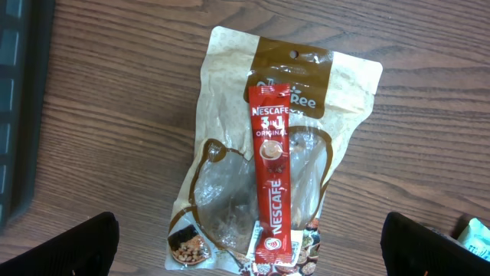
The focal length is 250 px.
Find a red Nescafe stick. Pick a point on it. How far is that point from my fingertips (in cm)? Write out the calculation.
Where the fingertips would meet: pixel (243, 226), depth ≈ 9.5 cm
Red Nescafe stick: pixel (269, 96), depth ≈ 20.0 cm
Ahead = object depth − fingertip depth = 20.0 − 9.5 = 10.5 cm
Right of the fingertips ≈ 2.0 cm
Down from the fingertips ≈ -6.7 cm
Distance = √(ahead² + right² + down²) = √(10.5² + 2.0² + (-6.7)²) = 12.6 cm
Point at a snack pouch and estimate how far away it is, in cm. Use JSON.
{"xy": [332, 79], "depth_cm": 21.7}
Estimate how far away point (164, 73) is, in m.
0.234
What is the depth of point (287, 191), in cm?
20.9
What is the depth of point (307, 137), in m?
0.213
